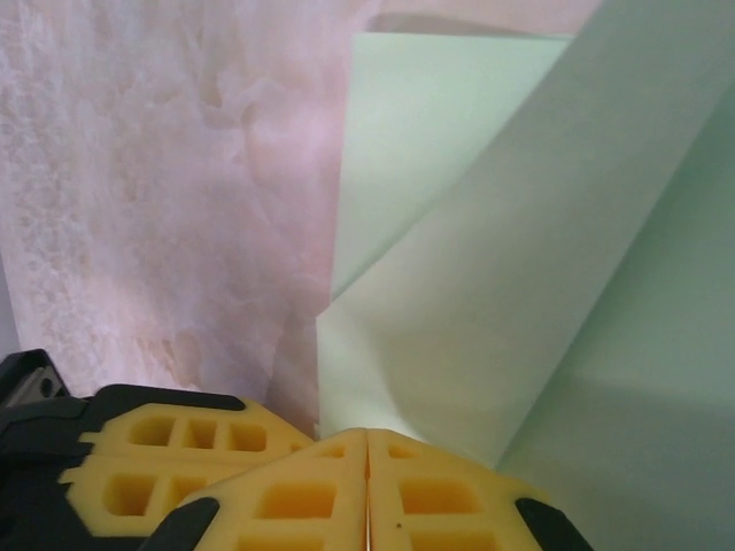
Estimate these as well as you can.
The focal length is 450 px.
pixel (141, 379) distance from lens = 9 in
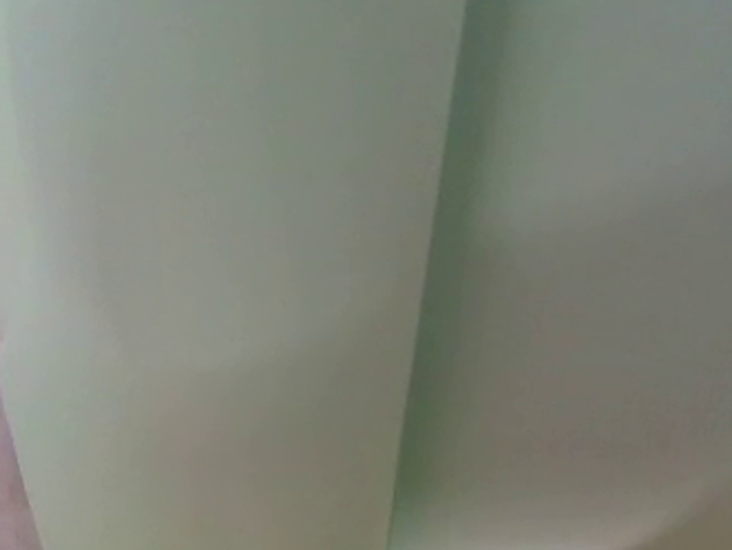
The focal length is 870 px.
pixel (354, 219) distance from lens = 3 in
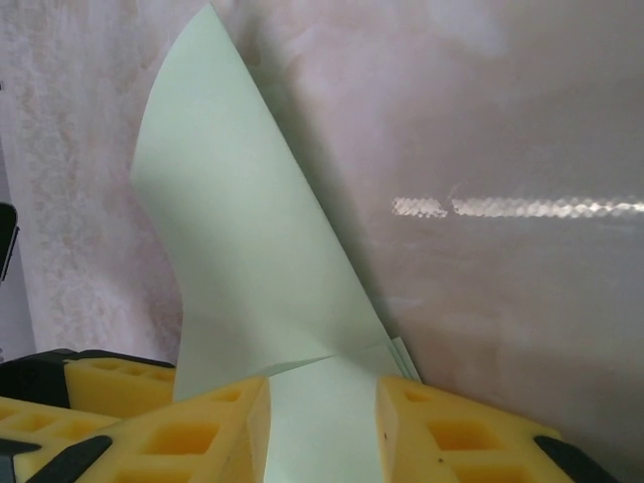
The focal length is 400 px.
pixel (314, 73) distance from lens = 4 in
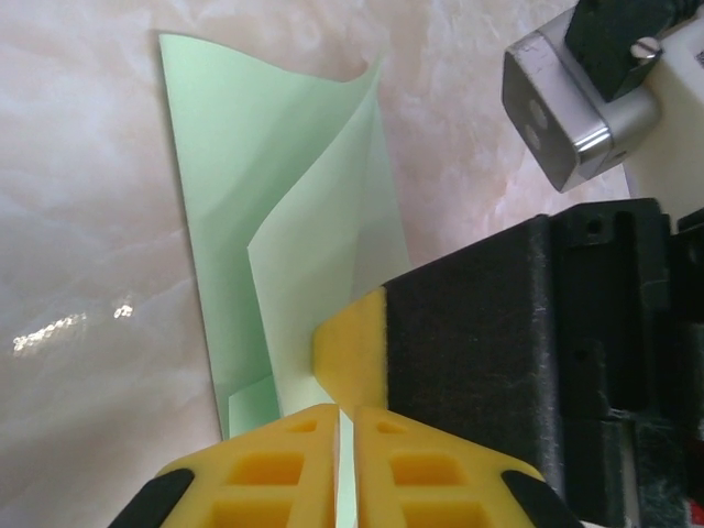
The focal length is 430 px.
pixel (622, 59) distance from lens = 4 in
